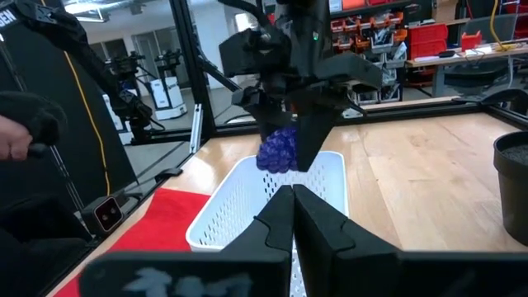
Tell me whether the container at 510,145 sits left of the fingers. True or false? Answer: False.
would 18 inches of forward travel leave the gripper short of the container at 510,145
True or false? Answer: False.
